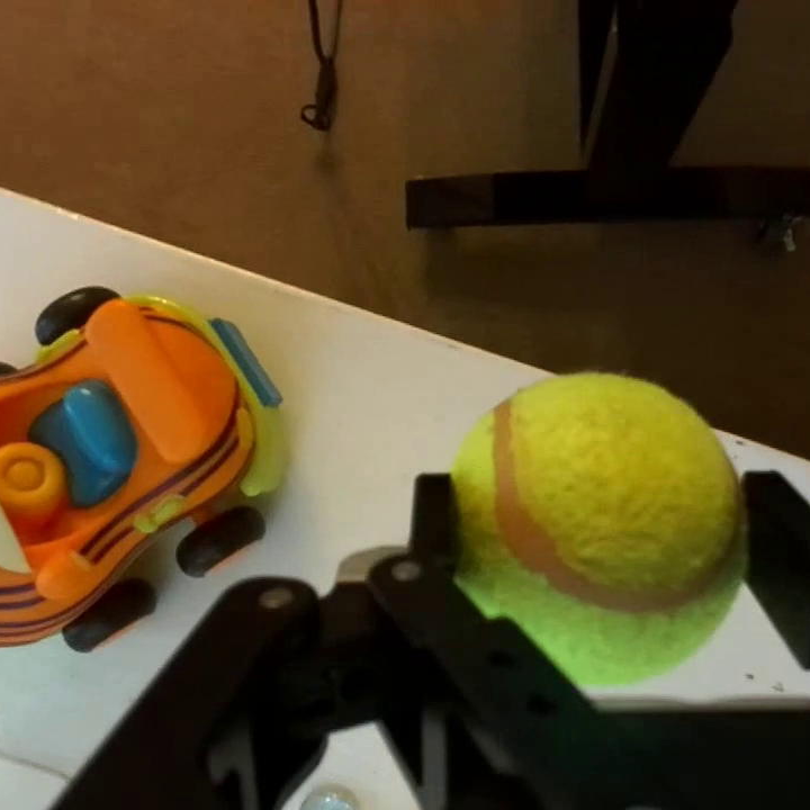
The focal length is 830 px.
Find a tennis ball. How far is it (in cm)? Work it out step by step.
Position in the image: (603, 506)
Edges: (588, 373), (610, 685)
Size in pixels = √((610 - 588)² + (685 - 373)²) = 313 px
Physical size ≈ 6.0 cm
Depth = focal length × physical size / size in pixels = 830 × 6.0 / 313 = 15.9 cm
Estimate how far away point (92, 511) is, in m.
0.23
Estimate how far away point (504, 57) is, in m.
1.39
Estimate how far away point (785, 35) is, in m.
1.36
